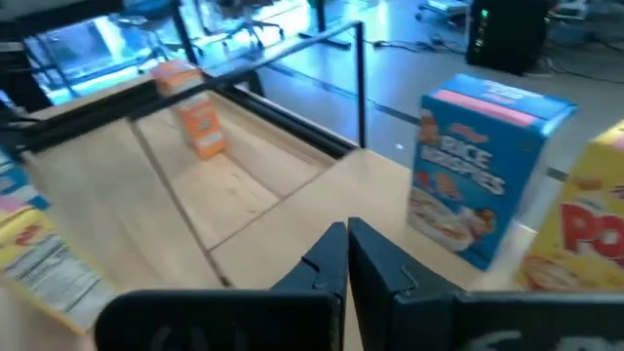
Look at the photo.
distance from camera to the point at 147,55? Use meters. 3.086
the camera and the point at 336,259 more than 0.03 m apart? yes
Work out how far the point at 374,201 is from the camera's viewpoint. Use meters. 0.302
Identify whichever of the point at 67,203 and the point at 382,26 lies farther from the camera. point at 382,26
